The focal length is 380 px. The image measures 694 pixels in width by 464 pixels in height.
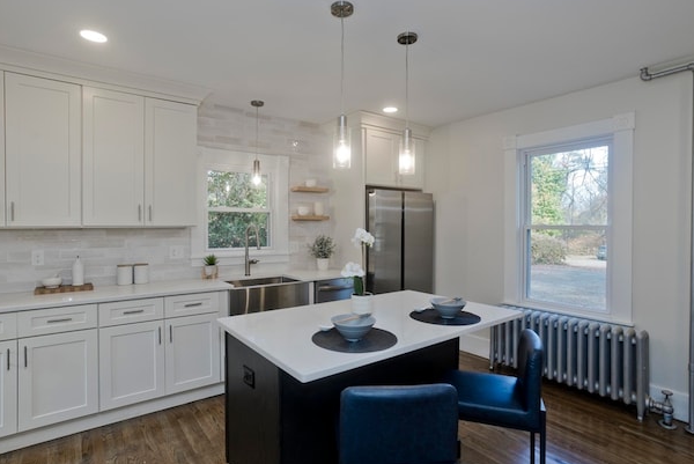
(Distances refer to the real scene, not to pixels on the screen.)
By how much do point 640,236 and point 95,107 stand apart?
166 inches

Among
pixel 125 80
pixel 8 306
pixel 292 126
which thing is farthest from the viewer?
pixel 292 126

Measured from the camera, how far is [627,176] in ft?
9.84

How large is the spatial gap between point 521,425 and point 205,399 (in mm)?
2406

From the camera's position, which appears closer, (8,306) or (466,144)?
(8,306)

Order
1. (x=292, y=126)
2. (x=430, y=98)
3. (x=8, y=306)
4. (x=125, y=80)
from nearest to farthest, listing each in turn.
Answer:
(x=8, y=306) < (x=125, y=80) < (x=430, y=98) < (x=292, y=126)

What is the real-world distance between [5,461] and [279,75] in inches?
121

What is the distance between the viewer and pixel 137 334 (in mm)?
2700

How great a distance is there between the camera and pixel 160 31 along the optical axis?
88.5 inches

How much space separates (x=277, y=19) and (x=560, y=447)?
3.10 m

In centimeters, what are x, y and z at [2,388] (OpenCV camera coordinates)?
(-208, 94, 225)

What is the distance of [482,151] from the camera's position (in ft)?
13.0

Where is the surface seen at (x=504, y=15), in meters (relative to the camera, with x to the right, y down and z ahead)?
(0.87, -1.19, 2.12)

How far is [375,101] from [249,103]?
118 centimetres

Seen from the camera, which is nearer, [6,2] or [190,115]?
[6,2]

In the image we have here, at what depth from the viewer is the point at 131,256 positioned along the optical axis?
319 centimetres

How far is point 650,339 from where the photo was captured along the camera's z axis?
2.91 meters

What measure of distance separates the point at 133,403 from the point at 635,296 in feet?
12.6

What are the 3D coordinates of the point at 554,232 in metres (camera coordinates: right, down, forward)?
(1.92, 0.00, 3.55)

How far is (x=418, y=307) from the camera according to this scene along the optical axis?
94.2 inches

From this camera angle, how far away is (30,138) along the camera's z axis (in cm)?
256

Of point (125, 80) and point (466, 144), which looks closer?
point (125, 80)

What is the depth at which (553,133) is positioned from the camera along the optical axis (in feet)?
11.2
